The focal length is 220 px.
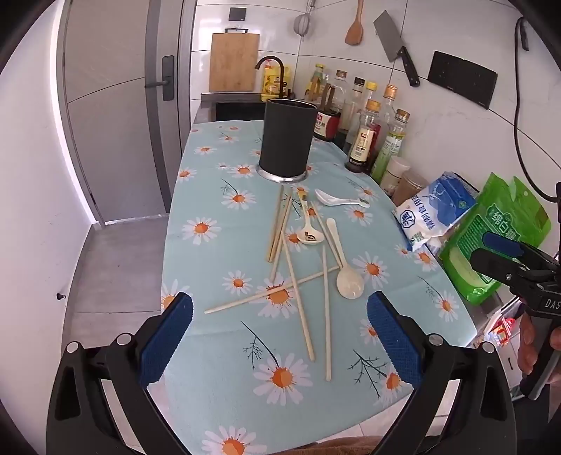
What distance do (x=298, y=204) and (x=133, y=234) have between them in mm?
1504

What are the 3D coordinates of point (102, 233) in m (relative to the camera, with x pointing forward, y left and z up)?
(1.313, 1.457, 0.003)

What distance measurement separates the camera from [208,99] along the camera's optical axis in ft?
3.255

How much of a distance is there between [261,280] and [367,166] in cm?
44.1

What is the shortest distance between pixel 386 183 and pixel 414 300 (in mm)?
297

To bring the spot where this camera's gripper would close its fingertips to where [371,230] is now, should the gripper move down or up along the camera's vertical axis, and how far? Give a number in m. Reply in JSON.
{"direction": "up", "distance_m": 0.041}

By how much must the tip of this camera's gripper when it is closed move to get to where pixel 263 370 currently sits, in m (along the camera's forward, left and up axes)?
(0.068, 0.020, -0.111)

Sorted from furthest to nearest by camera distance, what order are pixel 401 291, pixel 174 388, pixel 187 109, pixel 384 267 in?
pixel 187 109
pixel 384 267
pixel 401 291
pixel 174 388

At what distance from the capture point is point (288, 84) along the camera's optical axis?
40.34 inches

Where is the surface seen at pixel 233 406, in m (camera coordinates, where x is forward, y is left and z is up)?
(0.164, 0.049, -0.175)

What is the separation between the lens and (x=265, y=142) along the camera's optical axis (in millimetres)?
418

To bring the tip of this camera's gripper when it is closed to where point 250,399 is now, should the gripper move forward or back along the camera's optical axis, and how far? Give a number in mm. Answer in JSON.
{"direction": "forward", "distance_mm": 42}

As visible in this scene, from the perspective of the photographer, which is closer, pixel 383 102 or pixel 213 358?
pixel 213 358

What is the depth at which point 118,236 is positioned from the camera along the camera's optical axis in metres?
1.329

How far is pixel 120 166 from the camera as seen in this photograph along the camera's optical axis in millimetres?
1114

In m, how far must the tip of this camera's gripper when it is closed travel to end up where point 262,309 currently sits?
0.135

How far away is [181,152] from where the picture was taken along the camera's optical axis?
4.012ft

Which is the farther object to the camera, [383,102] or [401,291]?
[383,102]

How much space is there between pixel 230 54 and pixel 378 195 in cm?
107.1

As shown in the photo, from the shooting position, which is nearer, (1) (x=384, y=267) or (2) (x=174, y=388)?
(2) (x=174, y=388)

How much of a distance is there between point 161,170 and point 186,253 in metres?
1.269

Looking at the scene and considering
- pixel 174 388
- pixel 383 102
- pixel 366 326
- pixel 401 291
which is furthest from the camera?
pixel 383 102

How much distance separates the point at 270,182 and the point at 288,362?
34.5 cm

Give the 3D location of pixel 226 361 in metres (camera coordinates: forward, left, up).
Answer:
(0.199, 0.060, -0.137)

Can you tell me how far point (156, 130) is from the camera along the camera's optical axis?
1056mm

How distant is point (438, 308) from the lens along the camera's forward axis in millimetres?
273

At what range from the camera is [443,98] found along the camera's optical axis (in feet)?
1.006
